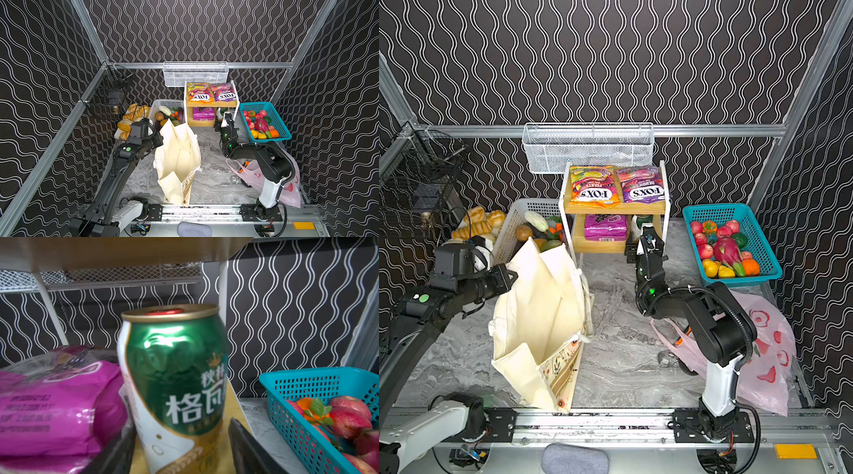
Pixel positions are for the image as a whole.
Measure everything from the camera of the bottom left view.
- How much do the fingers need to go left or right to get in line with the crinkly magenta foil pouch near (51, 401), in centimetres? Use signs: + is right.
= -8.1
